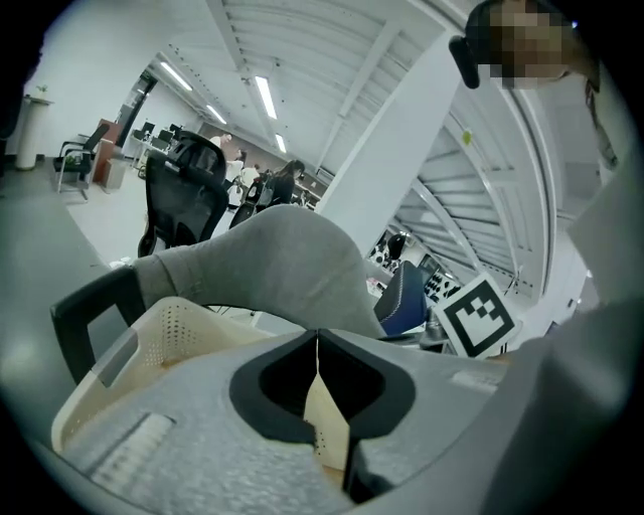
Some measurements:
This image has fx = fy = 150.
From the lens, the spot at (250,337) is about 213 mm away.
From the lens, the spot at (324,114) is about 2117 mm away.
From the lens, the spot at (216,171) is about 509 mm away.
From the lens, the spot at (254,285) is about 314 mm away.
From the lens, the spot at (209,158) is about 470 mm away.
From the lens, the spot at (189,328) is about 184 mm away.
